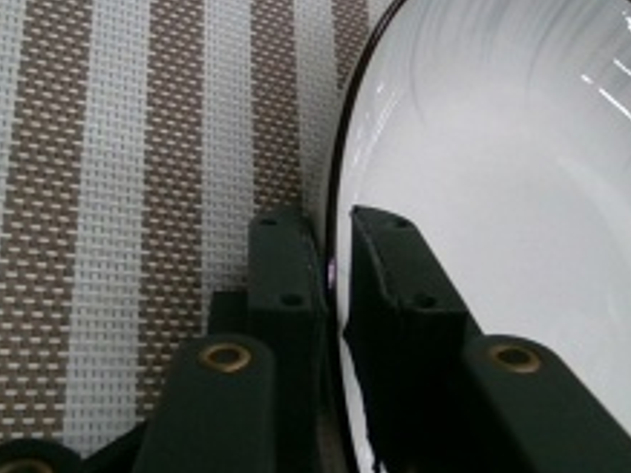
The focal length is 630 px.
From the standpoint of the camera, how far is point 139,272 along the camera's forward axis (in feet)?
0.343

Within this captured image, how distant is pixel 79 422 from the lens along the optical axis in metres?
0.093

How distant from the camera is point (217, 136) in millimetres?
121

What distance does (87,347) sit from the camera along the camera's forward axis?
0.097 metres

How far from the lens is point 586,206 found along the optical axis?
182 millimetres

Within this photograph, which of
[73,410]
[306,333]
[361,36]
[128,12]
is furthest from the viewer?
[361,36]

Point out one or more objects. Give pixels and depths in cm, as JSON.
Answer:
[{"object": "plate", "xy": [560, 209], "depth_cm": 17.5}]

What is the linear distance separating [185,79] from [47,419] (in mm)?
66

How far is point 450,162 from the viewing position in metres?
0.148

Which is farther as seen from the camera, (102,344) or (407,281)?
(102,344)

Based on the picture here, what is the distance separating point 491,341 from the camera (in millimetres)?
72

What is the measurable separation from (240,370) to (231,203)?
57 mm

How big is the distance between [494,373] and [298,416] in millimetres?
23

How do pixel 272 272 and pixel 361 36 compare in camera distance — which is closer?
pixel 272 272

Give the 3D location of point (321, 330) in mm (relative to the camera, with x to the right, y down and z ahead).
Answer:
(1, 11, 75)

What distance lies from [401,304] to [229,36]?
79 millimetres

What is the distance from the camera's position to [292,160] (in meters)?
0.128

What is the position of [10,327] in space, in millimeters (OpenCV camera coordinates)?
(-46, 14, 91)
